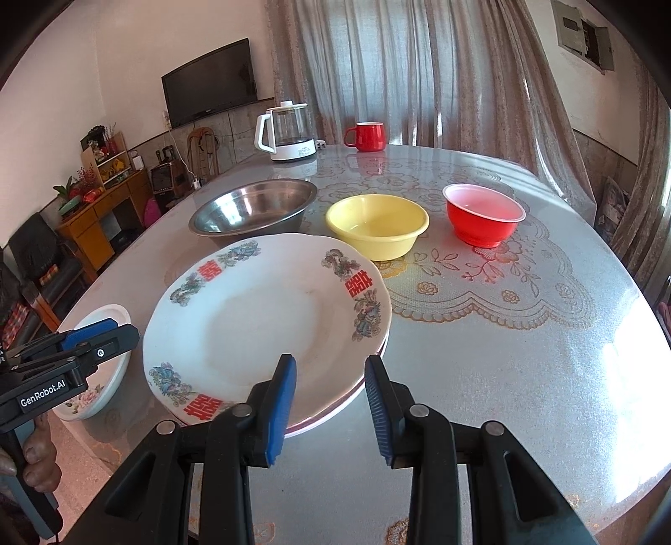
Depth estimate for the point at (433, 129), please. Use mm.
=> ~1449 millimeters
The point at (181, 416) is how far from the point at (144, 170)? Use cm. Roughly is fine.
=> ~316 centimeters
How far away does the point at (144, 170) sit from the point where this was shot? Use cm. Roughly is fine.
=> ~210 centimeters
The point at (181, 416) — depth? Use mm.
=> ~123 millimeters
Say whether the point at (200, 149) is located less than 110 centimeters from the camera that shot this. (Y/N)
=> N
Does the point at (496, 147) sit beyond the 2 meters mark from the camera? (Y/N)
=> N
